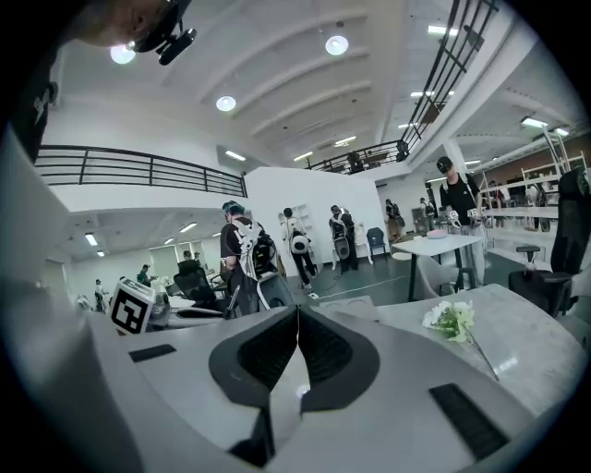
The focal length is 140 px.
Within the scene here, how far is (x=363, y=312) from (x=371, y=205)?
3.58m

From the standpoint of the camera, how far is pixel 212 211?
3.71 m

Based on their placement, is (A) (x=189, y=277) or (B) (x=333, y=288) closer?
(A) (x=189, y=277)

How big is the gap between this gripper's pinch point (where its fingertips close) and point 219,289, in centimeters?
266.5

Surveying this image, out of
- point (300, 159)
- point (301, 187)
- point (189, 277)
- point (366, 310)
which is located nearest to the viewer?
point (366, 310)

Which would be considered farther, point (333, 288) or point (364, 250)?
point (364, 250)

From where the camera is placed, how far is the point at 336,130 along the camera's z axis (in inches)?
248.86

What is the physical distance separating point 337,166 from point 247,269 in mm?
5683

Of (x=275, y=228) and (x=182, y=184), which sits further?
(x=275, y=228)

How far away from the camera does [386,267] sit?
2.69m

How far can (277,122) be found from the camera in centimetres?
524.7

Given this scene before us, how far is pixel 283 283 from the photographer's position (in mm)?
1312

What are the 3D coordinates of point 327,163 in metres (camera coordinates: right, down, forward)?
(1.352, -3.321, 5.973)

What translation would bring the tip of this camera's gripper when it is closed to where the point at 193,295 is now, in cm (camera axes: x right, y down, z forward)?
(-137.2, 73.3, 139.5)

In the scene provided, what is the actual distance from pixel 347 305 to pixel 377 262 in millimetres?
3095

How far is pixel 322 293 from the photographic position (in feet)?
7.93

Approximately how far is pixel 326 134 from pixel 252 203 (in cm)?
577.3

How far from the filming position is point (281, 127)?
18.296ft

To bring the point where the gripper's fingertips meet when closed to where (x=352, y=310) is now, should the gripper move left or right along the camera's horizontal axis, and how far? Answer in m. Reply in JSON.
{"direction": "right", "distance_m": 0.233}

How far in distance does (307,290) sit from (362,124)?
840.3cm

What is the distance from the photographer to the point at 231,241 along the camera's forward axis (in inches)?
44.03

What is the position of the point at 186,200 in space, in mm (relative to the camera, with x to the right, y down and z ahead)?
(-2597, -804, 2673)

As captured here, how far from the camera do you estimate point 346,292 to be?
2.21 meters

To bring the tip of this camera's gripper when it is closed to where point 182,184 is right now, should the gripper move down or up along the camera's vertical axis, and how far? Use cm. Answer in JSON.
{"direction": "up", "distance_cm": 136.6}

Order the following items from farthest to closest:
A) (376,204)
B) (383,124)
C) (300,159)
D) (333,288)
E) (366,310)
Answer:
(300,159)
(383,124)
(376,204)
(333,288)
(366,310)

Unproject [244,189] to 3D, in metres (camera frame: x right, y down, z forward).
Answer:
(-1.935, -1.644, 4.689)

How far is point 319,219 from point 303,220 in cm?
48.2
